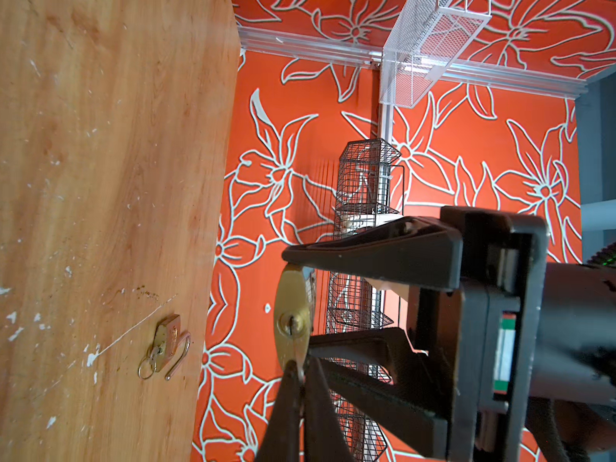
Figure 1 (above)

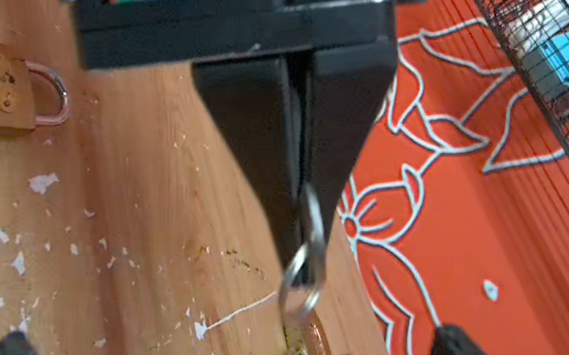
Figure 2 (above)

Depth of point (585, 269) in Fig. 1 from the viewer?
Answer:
5 inches
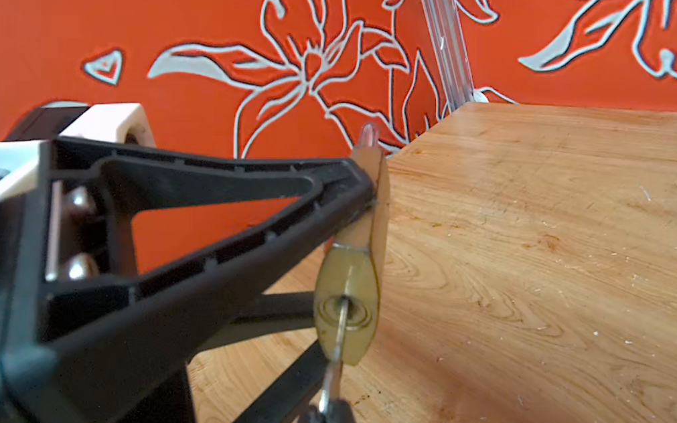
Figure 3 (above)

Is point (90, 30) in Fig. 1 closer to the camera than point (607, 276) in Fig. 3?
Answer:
yep
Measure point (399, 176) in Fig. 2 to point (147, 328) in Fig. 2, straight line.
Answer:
19 inches
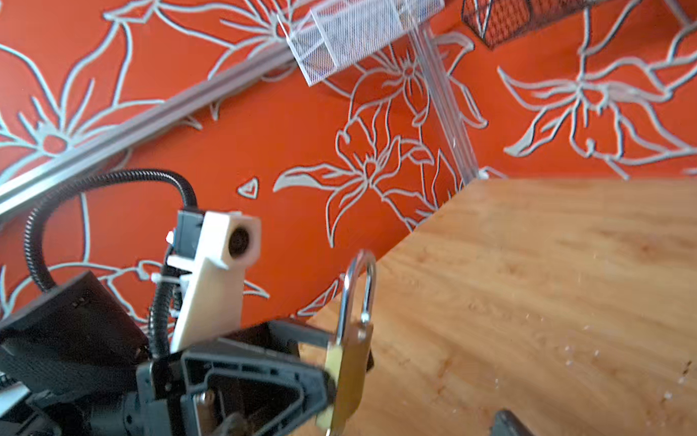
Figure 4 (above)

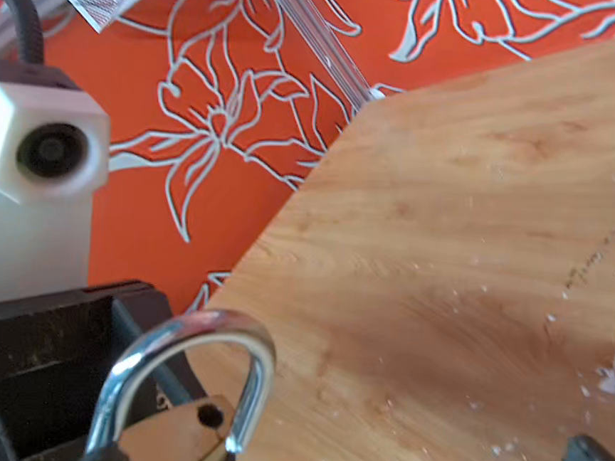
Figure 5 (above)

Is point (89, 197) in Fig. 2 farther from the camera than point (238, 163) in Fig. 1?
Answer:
nope
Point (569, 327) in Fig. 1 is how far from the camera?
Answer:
4 inches
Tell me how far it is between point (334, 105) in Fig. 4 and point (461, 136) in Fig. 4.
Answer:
13 inches
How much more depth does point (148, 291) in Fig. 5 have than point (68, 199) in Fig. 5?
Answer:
1 inch
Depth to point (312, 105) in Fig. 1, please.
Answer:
27 inches
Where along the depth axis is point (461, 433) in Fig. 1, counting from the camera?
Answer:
4 inches
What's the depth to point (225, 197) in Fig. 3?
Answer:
5 inches
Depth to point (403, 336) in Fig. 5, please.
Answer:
16 inches
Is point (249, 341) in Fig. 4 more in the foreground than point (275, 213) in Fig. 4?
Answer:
yep
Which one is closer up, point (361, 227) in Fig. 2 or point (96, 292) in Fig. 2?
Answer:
point (96, 292) in Fig. 2
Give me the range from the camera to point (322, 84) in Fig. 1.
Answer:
27 inches
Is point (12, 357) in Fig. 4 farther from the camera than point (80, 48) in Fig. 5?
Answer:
nope
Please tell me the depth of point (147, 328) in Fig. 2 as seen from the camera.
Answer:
12 inches
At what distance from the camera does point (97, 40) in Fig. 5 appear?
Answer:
27 inches
